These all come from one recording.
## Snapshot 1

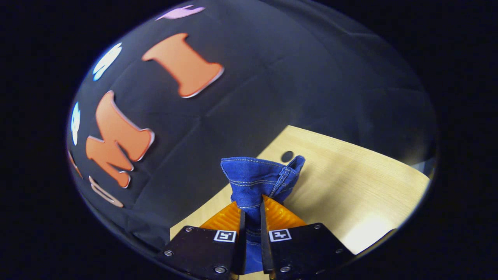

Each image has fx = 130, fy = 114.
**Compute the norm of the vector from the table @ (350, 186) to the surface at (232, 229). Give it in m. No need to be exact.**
0.31 m.

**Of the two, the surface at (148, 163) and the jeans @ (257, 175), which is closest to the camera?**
The jeans @ (257, 175).

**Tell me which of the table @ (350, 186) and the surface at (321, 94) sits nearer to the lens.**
The table @ (350, 186).

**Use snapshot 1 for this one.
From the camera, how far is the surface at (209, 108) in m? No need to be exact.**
0.38 m.

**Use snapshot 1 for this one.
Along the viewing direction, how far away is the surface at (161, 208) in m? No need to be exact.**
0.43 m.

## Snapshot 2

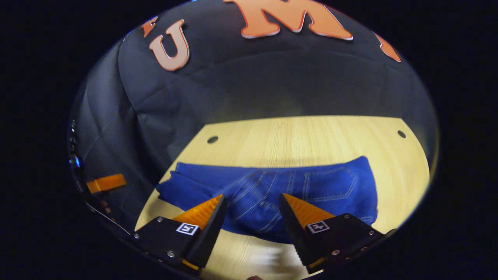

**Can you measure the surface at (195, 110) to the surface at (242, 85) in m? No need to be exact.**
0.21 m.

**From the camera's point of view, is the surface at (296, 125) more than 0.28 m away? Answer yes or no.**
Yes.

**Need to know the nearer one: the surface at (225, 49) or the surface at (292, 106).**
The surface at (225, 49).

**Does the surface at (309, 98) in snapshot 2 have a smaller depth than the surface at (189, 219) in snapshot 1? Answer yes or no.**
Yes.

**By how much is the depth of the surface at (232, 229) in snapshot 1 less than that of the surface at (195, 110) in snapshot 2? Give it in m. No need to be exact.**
0.35 m.

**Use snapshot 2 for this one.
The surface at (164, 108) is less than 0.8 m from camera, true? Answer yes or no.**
Yes.

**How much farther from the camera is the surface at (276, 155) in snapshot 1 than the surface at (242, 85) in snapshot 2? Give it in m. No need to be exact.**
0.19 m.

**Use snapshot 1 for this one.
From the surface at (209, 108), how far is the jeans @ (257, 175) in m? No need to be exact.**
0.34 m.

